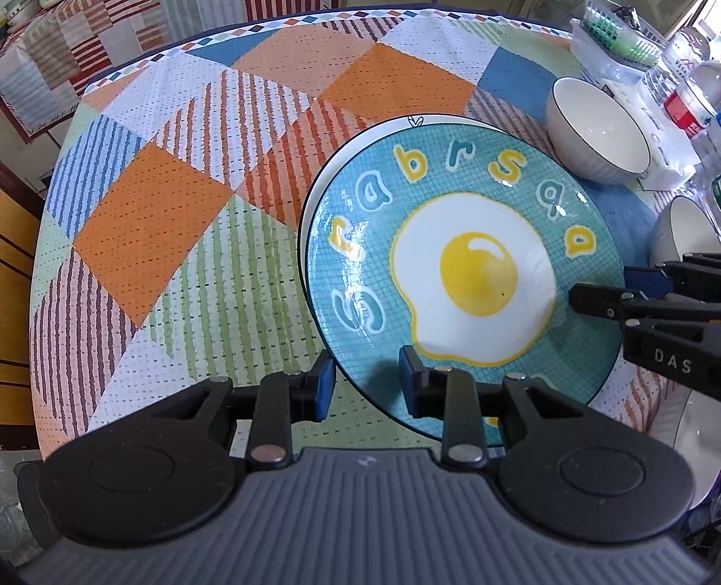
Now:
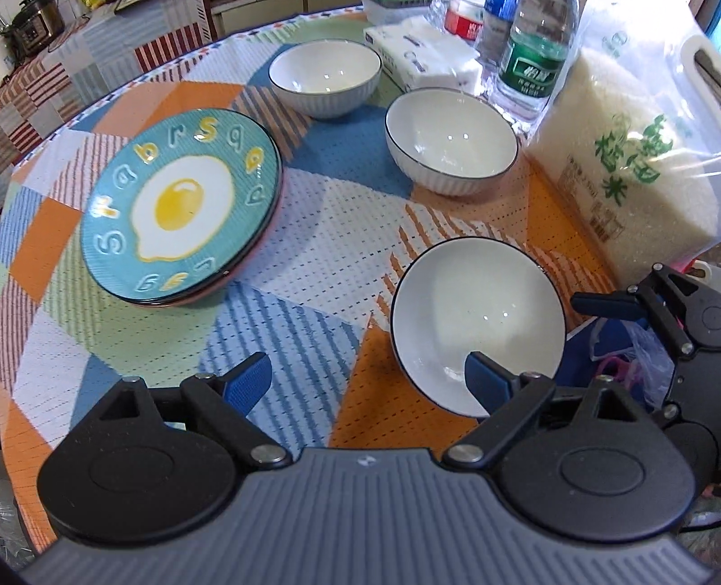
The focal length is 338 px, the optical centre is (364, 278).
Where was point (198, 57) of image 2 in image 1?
[391, 20]
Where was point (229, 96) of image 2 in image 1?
[460, 94]
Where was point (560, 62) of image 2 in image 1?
out of view
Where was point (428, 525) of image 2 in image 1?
on the gripper
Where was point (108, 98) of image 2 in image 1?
[253, 29]
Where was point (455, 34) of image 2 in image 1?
[677, 124]
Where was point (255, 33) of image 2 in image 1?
[456, 16]
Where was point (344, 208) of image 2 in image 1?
hidden
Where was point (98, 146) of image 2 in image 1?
[248, 90]
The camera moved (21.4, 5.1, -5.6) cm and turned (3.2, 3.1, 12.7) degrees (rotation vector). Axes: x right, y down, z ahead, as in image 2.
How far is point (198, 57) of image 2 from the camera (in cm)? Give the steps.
Same point in image 1: (391, 20)
Lens distortion: too large to triangulate
Depth by eye: about 41.3 cm
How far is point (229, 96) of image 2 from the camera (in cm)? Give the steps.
Same point in image 1: (460, 94)
Lens distortion: too large to triangulate
Depth by eye: about 36.5 cm
